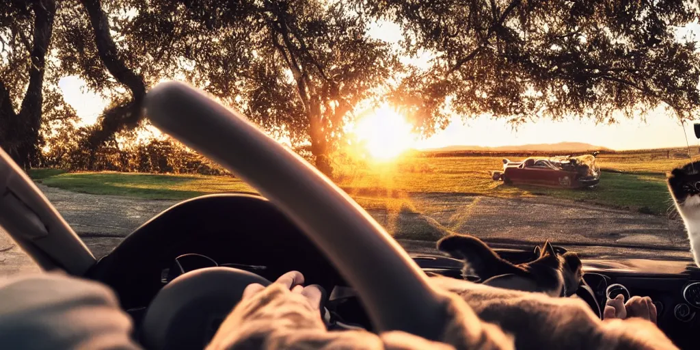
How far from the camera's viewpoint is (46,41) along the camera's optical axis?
13133mm

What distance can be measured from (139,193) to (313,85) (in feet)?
23.4

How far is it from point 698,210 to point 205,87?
1130 centimetres

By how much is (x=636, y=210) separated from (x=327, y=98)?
32.4 ft

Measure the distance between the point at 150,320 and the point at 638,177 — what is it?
19030 millimetres

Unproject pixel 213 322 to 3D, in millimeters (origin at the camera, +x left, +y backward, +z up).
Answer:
(236, -1000, -255)

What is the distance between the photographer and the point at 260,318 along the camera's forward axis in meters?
0.59

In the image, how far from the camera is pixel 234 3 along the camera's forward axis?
1120 centimetres

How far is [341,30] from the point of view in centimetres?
1244

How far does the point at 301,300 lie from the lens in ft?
2.13

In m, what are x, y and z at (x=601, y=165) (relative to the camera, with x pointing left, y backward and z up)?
(-7.74, -17.80, 0.31)

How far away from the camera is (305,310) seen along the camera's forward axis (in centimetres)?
62

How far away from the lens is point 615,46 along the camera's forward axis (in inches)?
496

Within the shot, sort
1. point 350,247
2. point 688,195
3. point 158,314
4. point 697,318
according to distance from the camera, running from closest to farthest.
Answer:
point 350,247
point 158,314
point 697,318
point 688,195

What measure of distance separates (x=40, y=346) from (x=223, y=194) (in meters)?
0.82

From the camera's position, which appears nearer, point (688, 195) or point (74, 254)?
point (74, 254)

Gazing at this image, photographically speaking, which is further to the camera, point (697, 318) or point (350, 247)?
point (697, 318)

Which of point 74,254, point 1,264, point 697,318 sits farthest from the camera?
point 1,264

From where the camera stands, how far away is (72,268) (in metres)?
1.35

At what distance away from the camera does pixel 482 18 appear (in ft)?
41.8

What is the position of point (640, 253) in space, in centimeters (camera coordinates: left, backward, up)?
(-652, -1295, -177)

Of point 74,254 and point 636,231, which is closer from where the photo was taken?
point 74,254

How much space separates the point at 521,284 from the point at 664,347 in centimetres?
67
